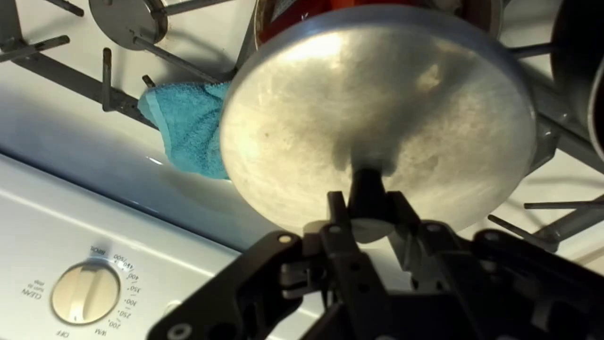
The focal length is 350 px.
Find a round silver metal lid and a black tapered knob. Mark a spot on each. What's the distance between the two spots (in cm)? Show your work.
Round silver metal lid: pixel (377, 109), depth ≈ 14.4 cm
Black tapered knob: pixel (367, 186), depth ≈ 15.8 cm
Difference in the image plane ≈ 3.3 cm
Depth difference = 15.8 − 14.4 = 1.4 cm
Distance = √(difference in the image plane² + depth difference²) = √(3.3² + 1.4²) = 3.6 cm
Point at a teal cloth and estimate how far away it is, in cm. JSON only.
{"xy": [190, 128], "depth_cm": 35.4}
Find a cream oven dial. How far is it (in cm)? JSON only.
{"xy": [86, 292], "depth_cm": 30.3}
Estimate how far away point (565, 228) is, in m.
0.41
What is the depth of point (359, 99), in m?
0.14
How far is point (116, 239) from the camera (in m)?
0.34
